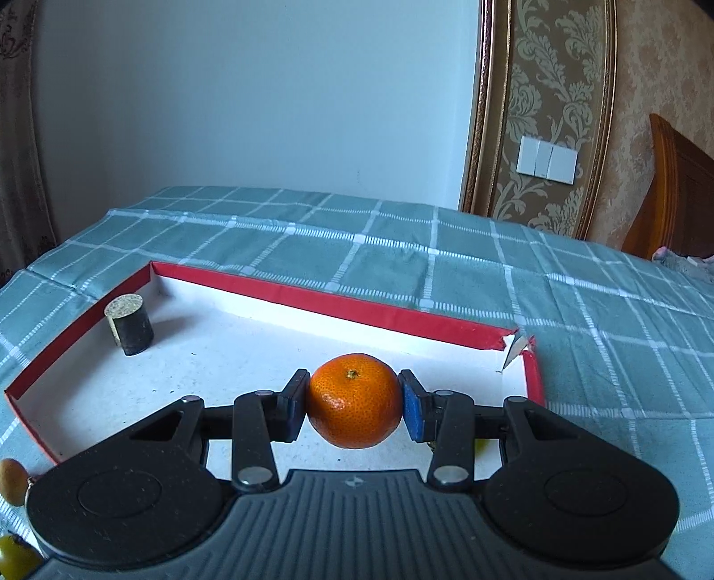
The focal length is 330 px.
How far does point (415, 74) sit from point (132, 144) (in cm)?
71.9

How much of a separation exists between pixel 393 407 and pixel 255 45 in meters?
0.78

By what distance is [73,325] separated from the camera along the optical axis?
184 millimetres

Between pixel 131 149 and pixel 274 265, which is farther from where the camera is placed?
pixel 131 149

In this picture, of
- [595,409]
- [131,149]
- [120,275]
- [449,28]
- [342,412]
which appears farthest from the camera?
[131,149]

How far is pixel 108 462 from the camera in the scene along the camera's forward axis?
0.05 m

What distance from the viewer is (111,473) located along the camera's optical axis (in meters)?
0.05

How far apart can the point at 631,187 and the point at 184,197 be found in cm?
116.9

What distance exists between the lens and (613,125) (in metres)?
0.61

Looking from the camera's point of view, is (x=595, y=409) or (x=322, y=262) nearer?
(x=595, y=409)

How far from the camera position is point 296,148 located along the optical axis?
0.70 meters

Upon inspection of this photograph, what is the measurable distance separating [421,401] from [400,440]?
0.304 feet

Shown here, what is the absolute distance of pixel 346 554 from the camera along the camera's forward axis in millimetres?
38

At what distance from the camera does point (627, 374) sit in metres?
0.21

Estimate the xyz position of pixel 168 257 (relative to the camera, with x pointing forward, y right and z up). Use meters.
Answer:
(0.346, -0.217, 0.047)

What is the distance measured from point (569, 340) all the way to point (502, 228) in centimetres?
25.2

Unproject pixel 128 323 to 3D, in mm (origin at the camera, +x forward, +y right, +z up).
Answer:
(199, -161, -19)

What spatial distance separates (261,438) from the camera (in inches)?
2.74

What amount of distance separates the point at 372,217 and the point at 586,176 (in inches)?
24.54

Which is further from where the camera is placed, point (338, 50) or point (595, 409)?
point (338, 50)

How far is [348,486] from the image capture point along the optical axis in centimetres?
5.4

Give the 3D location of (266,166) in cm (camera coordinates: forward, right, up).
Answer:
(72.2, -20.6, 30.8)

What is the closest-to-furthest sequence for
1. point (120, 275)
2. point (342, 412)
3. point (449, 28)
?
point (342, 412), point (120, 275), point (449, 28)
